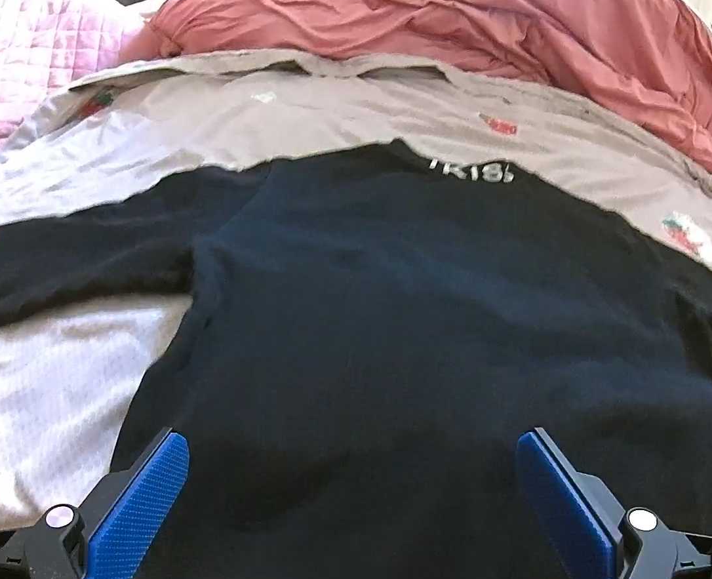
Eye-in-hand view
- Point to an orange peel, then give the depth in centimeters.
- Not visible.
- Can you see a black sweater? (Y/N)
- Y.
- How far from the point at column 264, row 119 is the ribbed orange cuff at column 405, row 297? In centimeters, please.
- No ribbed orange cuff in this image.
- How far apart, point to point, are the point at column 115, row 118 and the point at column 172, row 202? In centimeters, please.
- Approx. 26.1 cm.
